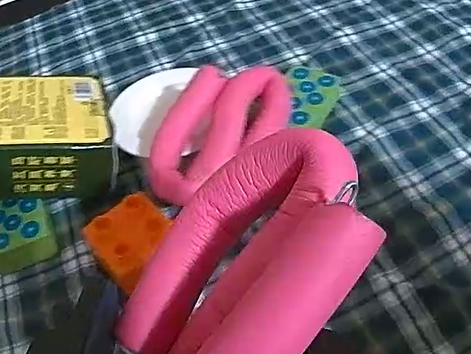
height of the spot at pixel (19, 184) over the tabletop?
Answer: Its height is 2.6 cm.
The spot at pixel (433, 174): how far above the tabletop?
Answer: Its height is 0.0 cm.
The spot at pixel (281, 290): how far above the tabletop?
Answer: It's 9.7 cm up.
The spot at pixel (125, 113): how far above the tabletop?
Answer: Its height is 1.9 cm.
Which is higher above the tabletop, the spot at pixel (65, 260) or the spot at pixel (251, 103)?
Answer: It's the spot at pixel (251, 103).
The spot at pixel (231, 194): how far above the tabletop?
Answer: It's 8.9 cm up.
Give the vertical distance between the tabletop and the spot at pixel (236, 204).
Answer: It's 8.7 cm up.
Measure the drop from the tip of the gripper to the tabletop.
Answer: I'd estimate 5.9 cm.
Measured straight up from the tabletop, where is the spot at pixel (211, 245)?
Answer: It's 8.3 cm up.
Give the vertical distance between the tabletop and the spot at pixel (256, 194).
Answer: It's 8.8 cm up.
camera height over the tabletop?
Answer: It's 17.5 cm up.
